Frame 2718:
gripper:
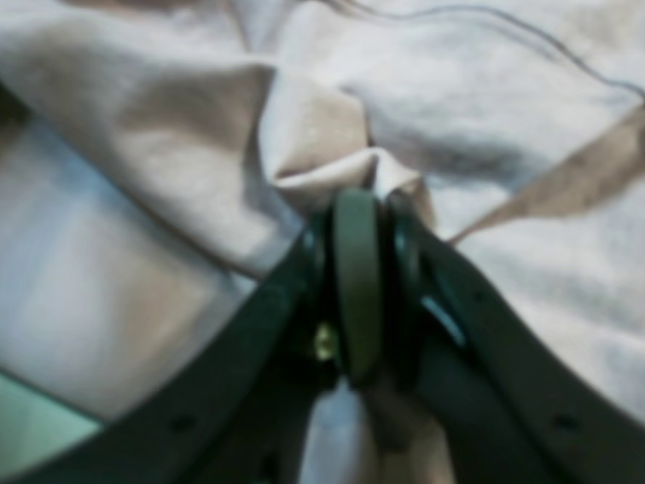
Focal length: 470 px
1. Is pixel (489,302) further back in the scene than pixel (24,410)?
No.
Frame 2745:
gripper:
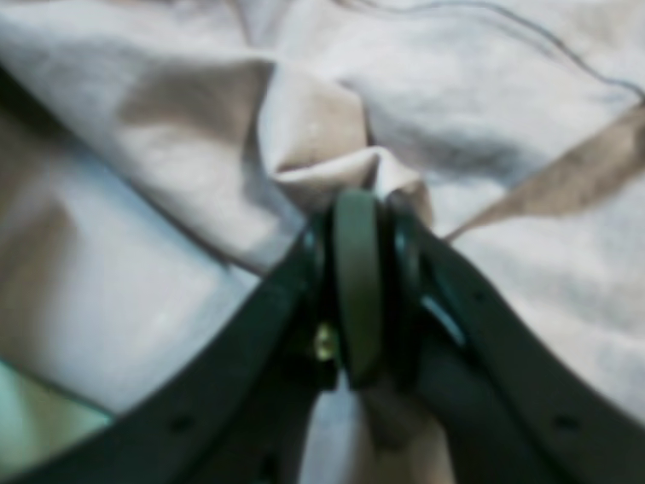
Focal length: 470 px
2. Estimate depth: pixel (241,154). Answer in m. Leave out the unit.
0.132
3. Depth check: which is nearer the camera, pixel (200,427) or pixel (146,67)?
pixel (200,427)
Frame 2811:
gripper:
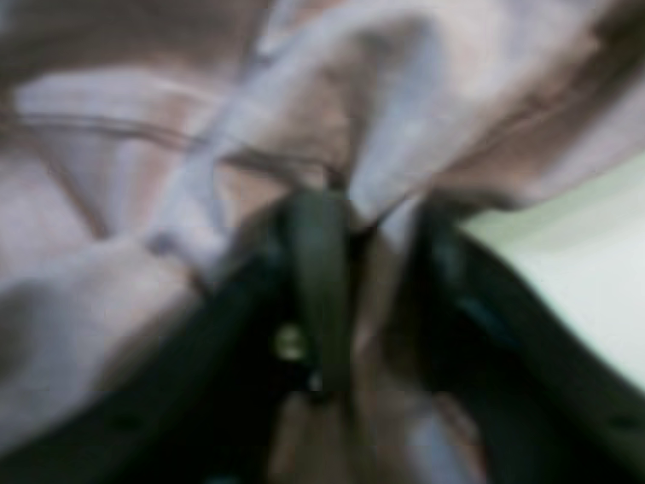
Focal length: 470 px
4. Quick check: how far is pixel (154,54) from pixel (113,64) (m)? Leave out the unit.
0.012
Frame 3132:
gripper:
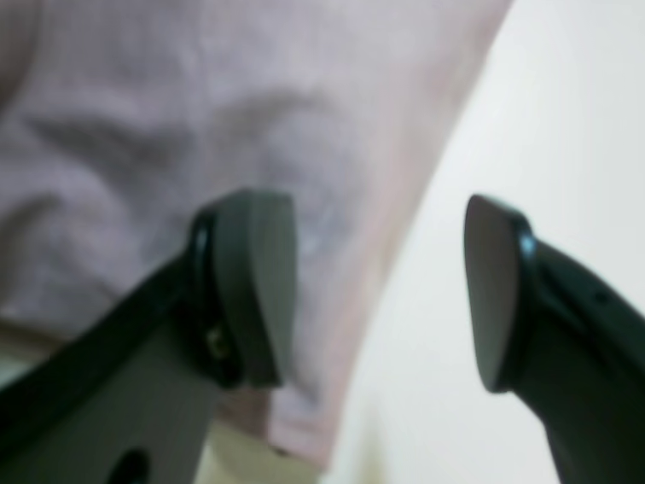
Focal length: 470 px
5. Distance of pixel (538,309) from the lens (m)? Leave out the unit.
0.075
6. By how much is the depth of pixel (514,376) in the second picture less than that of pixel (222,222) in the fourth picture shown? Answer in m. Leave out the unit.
0.025
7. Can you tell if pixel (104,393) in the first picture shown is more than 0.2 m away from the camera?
No.
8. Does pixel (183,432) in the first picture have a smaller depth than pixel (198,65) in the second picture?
Yes.
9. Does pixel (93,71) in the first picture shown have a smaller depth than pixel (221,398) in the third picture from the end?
No.
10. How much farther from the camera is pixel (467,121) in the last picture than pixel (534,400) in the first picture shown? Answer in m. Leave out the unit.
0.135
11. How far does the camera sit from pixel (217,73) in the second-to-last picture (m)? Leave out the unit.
0.131
